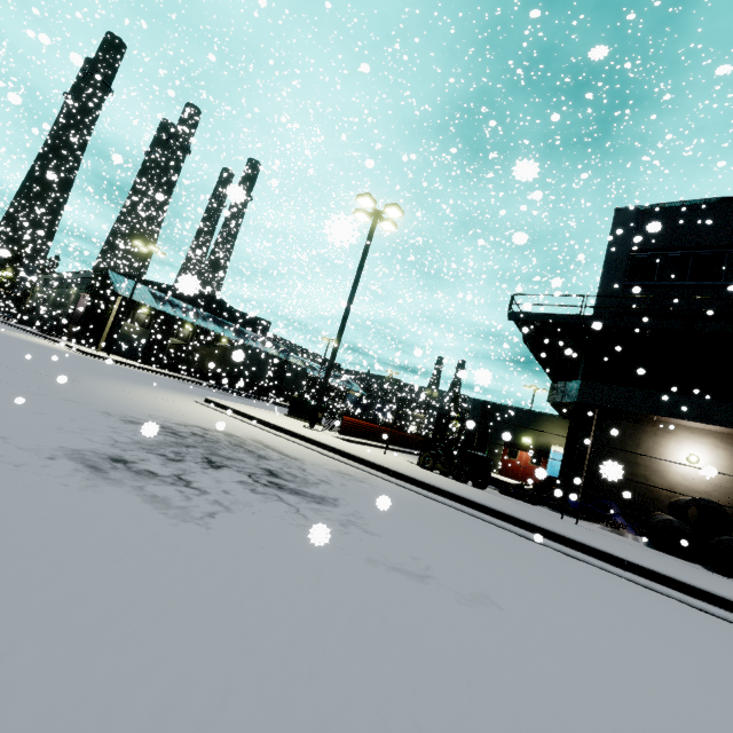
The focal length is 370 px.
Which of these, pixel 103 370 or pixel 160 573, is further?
pixel 103 370

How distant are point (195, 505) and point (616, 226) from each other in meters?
22.4

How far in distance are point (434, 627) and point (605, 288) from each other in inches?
786

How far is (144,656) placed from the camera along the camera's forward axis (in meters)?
1.67

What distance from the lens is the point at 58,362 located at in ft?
48.4

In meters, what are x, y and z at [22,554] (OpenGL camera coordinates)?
(-2.02, -1.11, -2.15)

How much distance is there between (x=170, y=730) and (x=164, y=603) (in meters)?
0.82

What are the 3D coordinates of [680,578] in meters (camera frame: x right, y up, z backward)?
(5.11, -3.45, -5.96)

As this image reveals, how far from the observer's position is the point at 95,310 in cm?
3659

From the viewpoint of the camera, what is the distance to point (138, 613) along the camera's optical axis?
1946 millimetres

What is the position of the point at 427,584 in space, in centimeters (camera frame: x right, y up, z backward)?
(57, -204, -343)

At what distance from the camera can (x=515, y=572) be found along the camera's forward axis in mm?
4633

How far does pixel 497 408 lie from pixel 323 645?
27.5 metres

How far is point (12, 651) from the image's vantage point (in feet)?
4.94

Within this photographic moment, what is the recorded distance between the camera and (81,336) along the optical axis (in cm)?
3603

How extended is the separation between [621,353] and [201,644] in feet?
65.6

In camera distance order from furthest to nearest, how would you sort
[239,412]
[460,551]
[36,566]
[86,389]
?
1. [239,412]
2. [86,389]
3. [460,551]
4. [36,566]

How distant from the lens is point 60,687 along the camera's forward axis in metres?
1.42

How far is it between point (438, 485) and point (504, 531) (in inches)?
78.2

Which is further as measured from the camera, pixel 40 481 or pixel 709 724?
pixel 40 481

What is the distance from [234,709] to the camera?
1549mm

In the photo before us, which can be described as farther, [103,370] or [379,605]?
[103,370]

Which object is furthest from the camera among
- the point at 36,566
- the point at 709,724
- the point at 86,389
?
the point at 86,389
